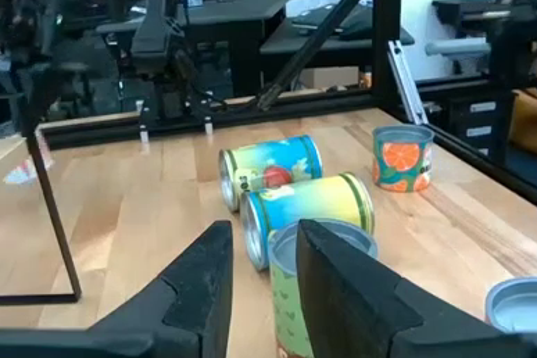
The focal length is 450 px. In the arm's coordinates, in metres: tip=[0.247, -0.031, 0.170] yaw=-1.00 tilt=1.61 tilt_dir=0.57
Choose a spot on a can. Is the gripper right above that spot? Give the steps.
Can: pixel (267, 165)
Going straight down, the gripper lands: below the picture
Error right in the picture ≈ 0.027 m
Error up in the picture ≈ 0.343 m
Picture right, in the arm's axes = (cos(yaw), sin(yaw)) = (cos(-1.00), sin(-1.00)) = (0.540, -0.841)
Picture up, in the arm's axes = (-sin(yaw), cos(yaw)) = (0.841, 0.540)
Move = error right * picture right + error up * picture up = 0.027 * (0.540, -0.841) + 0.343 * (0.841, 0.540) = (0.303, 0.163) m
Target = tip + move = (0.247, -0.031) + (0.303, 0.163) = (0.550, 0.132) m
Distance to move = sqrt(0.303^2 + 0.163^2) = 0.344 m
Lined up (within 0.02 m)? 0.344 >= 0.02, so no
